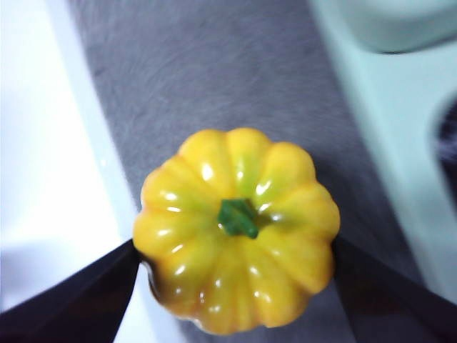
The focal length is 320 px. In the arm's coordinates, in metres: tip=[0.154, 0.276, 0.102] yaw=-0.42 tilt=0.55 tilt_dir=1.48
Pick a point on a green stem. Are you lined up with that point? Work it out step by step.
Green stem: pixel (237, 214)
Going straight down, the gripper lands at: (236, 247)
Error right in the picture ~ 0.005 m
Error up in the picture ~ 0.012 m
Picture right, in the arm's axes = (cos(yaw), sin(yaw)) = (cos(-0.42), sin(-0.42)) = (0.913, -0.408)
Picture up, in the arm's axes = (-sin(yaw), cos(yaw)) = (0.408, 0.913)
Move = error right * picture right + error up * picture up = 0.005 * (0.913, -0.408) + 0.012 * (0.408, 0.913) = (0.009, 0.009) m
Goal = tip + move = (0.154, 0.276) + (0.009, 0.009) = (0.163, 0.285) m
Length of the move = sqrt(0.009**2 + 0.009**2) = 0.013 m
Lined up (within 0.02 m)? 0.013 < 0.02, so yes
